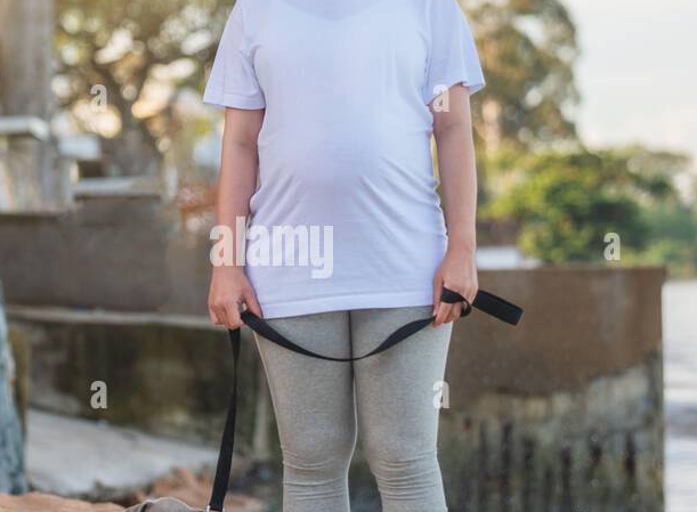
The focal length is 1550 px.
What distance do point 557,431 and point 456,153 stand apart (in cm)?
948

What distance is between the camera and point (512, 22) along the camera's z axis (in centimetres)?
4933

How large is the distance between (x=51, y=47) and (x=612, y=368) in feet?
26.1

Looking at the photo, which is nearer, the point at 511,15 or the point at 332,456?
the point at 332,456

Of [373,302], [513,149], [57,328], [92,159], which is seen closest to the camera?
[373,302]

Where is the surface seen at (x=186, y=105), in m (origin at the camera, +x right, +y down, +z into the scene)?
(-3.79, -3.52, 36.22)

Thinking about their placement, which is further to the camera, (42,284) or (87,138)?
(87,138)

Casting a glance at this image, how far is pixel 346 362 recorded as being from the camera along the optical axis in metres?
4.22

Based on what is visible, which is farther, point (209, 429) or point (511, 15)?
point (511, 15)

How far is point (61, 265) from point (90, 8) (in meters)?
17.3

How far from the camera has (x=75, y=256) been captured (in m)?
14.9

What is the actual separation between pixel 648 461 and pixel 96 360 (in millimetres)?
4911

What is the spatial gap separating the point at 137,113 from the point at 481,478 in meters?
22.4

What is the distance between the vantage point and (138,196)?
1524 cm

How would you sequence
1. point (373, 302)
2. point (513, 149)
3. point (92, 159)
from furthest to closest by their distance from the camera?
point (513, 149)
point (92, 159)
point (373, 302)

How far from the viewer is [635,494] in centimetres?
1321

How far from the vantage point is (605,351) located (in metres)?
13.4

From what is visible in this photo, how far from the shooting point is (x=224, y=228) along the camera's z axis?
4223 millimetres

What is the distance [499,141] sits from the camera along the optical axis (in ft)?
159

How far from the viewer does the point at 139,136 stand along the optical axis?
32846 millimetres

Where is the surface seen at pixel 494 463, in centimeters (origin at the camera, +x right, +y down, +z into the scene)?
(128, 183, 1369)

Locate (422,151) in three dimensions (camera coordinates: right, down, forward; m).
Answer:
(0.20, -0.28, 4.24)

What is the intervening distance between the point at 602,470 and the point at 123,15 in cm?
2039
